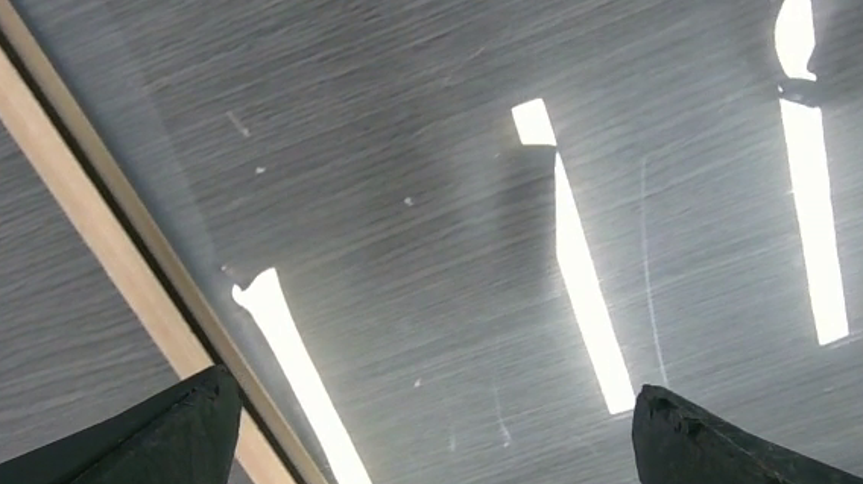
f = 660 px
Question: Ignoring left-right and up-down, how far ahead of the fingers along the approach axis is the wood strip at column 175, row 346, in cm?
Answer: 8 cm from the fingertips.

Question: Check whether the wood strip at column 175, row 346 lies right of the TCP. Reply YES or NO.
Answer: NO

